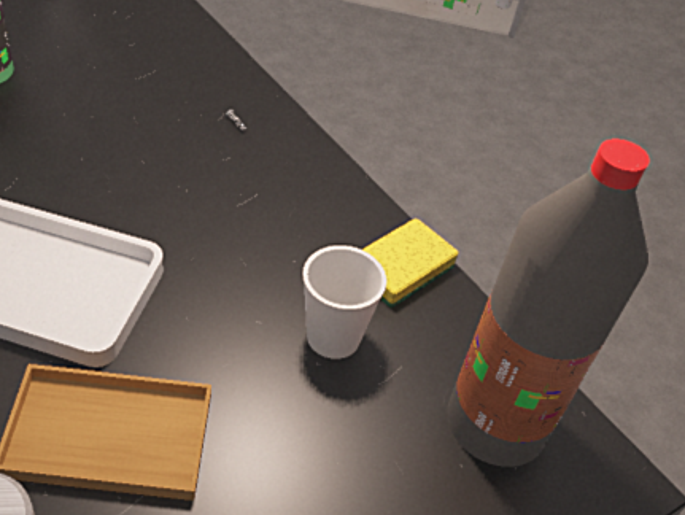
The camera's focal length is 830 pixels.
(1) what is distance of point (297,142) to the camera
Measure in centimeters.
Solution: 99.2 cm.
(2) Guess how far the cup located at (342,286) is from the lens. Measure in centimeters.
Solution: 79.0 cm.
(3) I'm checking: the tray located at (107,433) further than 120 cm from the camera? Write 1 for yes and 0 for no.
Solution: 0
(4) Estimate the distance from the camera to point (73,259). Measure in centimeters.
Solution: 82.0 cm.
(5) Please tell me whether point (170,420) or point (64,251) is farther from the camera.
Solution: Point (64,251).
